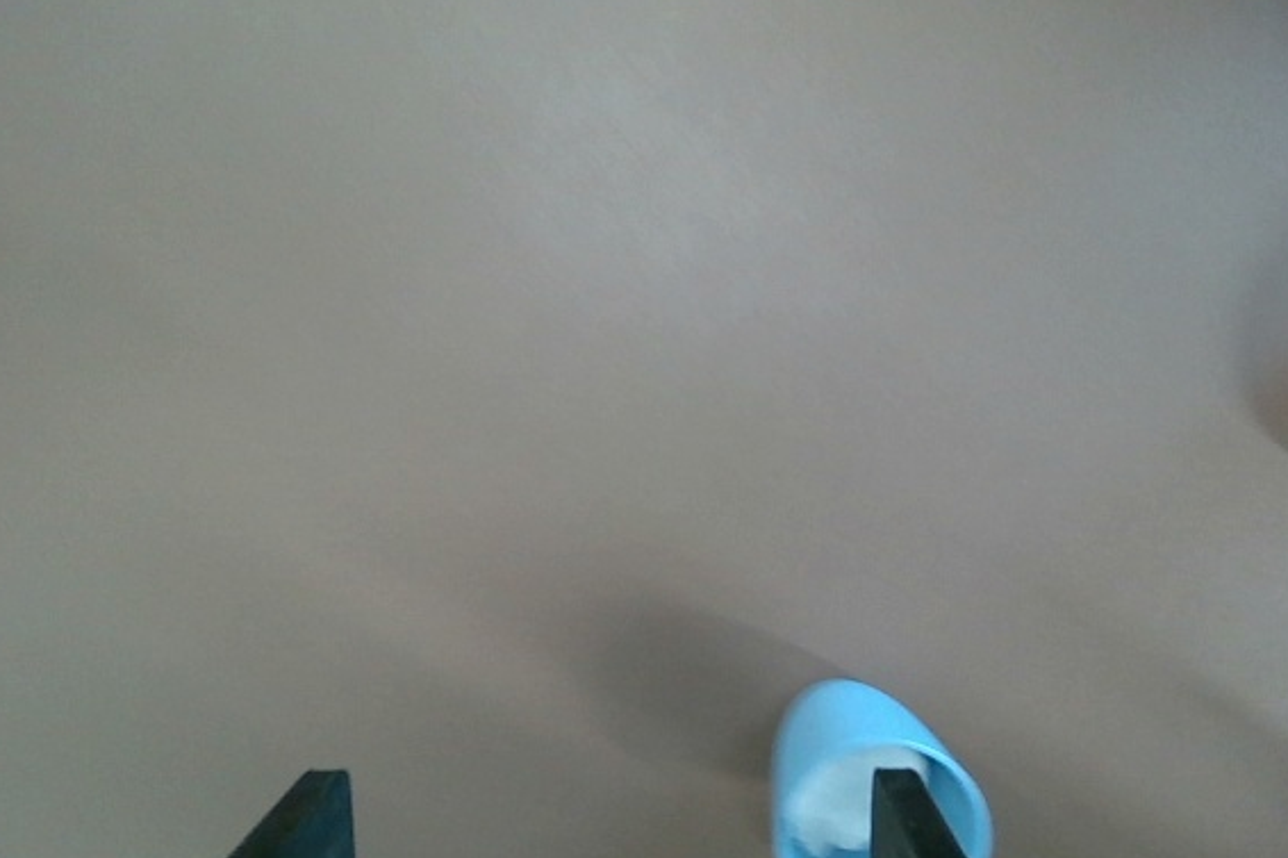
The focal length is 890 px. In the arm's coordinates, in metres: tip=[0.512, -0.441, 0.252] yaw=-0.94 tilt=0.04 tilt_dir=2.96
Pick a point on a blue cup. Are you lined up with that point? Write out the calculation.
Blue cup: pixel (840, 718)
Going straight down, the gripper lands at: (665, 519)
Error right in the picture ≈ 0.074 m
Error up in the picture ≈ -0.076 m
Picture right, in the arm's axes = (cos(yaw), sin(yaw)) = (cos(-0.94), sin(-0.94)) = (0.590, -0.808)
Picture up, in the arm's axes = (-sin(yaw), cos(yaw)) = (0.808, 0.590)
Move = error right · picture right + error up · picture up = 0.074 · (0.590, -0.808) + (-0.076) · (0.808, 0.590) = (-0.018, -0.105) m
New position = tip + move = (0.512, -0.441) + (-0.018, -0.105) = (0.494, -0.546) m
Distance to move = √((-0.018)² + (-0.105)²) = 0.107 m
Lined up (within 0.02 m)? 0.107 ≥ 0.02, so no
